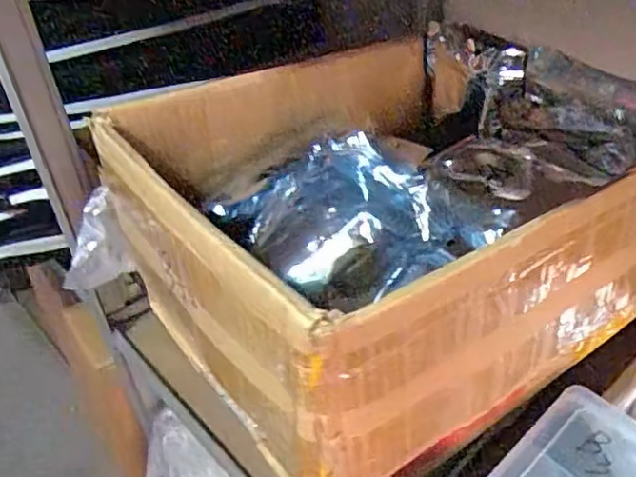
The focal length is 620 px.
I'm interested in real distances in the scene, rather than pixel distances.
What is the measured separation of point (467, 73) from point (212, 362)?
0.350 meters

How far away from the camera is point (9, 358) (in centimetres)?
199.6

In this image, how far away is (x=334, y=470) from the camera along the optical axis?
0.367 m

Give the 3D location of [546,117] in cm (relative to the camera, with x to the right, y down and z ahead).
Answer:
(20.5, -10.9, 53.7)

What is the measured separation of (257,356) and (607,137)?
0.335m

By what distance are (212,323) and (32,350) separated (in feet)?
5.881

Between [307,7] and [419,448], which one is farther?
[307,7]

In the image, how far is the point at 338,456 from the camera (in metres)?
0.360

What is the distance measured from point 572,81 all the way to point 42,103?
0.484 m

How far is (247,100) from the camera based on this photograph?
55.2 centimetres

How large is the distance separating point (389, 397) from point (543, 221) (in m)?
0.137

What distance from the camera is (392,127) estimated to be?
0.641 m

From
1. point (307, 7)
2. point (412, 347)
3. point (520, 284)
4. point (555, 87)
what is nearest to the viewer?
point (412, 347)

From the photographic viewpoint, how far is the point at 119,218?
53.2cm

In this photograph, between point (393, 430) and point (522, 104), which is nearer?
point (393, 430)

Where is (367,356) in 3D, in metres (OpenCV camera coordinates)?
(0.026, 0.061, 0.321)

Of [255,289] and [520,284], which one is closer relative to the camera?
[255,289]

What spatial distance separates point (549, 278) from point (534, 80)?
0.229 meters

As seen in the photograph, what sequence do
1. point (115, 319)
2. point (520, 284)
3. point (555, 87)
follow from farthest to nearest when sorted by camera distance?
1. point (115, 319)
2. point (555, 87)
3. point (520, 284)

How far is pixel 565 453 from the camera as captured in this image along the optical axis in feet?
1.387

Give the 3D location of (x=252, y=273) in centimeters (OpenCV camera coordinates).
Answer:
(-3.3, 1.8, 33.5)

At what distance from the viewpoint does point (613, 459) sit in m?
0.420

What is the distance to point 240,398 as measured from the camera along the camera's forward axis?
433 millimetres
